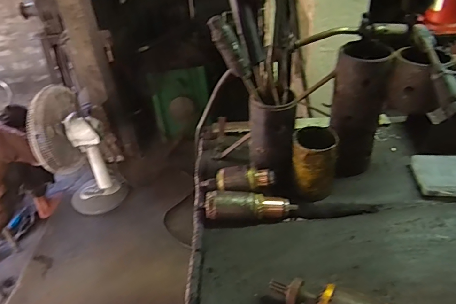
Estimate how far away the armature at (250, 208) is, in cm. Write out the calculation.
Opposite edges: (203, 205), (296, 207)
Physical size ≈ 16.1 cm
Size in pixels = √((296 − 203)² + (207 − 205)²) = 93 px
Focal length ≈ 370 px
Distance = focal length × physical size / size in pixels = 370 × 16.1 / 93 = 64.1 cm
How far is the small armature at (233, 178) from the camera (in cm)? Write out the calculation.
Opposite edges: (202, 182), (274, 184)
Physical size ≈ 12.9 cm
Size in pixels = √((274 − 202)² + (184 − 182)²) = 72 px
Distance = focal length × physical size / size in pixels = 370 × 12.9 / 72 = 66.3 cm
